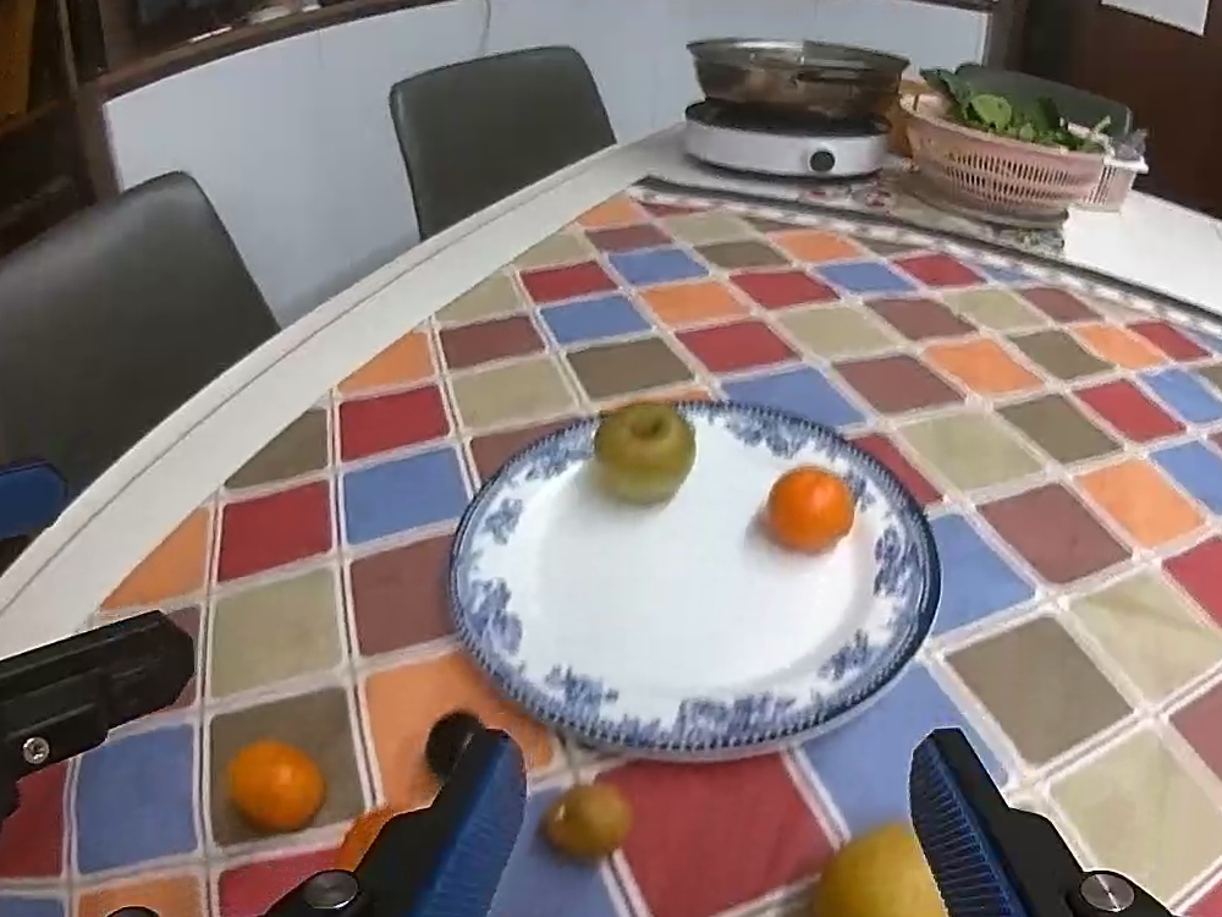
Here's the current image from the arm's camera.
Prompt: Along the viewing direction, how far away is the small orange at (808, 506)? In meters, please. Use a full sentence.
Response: Measured from the camera, the small orange at (808, 506) is 0.328 m away.

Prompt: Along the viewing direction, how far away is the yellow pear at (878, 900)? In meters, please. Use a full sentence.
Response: Measured from the camera, the yellow pear at (878, 900) is 0.190 m away.

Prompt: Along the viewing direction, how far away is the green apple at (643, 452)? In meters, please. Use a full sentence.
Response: Measured from the camera, the green apple at (643, 452) is 0.337 m away.

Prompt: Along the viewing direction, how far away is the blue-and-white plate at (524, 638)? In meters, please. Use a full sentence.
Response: Measured from the camera, the blue-and-white plate at (524, 638) is 0.294 m away.

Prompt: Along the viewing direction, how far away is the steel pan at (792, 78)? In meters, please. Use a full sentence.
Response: Measured from the camera, the steel pan at (792, 78) is 0.679 m away.

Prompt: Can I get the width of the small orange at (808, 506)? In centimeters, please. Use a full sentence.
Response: A gripper closing on the small orange at (808, 506) needs an opening of about 4.1 cm.

